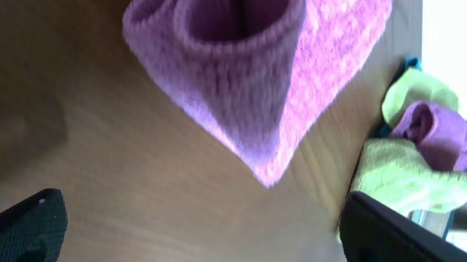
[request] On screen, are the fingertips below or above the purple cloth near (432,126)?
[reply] below
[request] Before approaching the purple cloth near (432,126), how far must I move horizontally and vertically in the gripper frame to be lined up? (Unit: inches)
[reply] right: 12 inches, then down: 6 inches
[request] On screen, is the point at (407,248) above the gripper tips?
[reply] no
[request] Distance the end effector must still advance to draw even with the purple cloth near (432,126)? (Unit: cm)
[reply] about 29 centimetres
